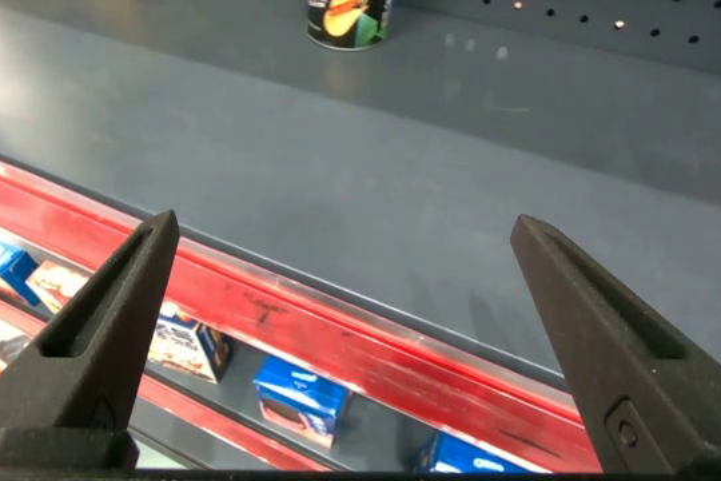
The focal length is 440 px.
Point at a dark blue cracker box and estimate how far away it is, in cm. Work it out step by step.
Position in the image: (302, 400)
Edges: (254, 380), (338, 418)
Apparent size = sqrt((338 - 254)**2 + (418 - 380)**2) = 92 px
Actual size ~ 9.2 cm
Distance from the camera = focal length * actual size / apparent size = 440 * 9.2 / 92 = 44.0 cm
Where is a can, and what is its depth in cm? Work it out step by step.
Position in the image: (347, 22)
Edges: (307, 25), (386, 25)
Apparent size = 386 - 307 = 79 px
Actual size ~ 6.1 cm
Distance from the camera = focal length * actual size / apparent size = 440 * 6.1 / 79 = 34.0 cm
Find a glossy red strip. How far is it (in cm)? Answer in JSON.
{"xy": [401, 368], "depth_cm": 21.4}
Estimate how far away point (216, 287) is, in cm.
23.9
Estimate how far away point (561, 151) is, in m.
0.277
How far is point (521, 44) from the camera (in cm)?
34.2
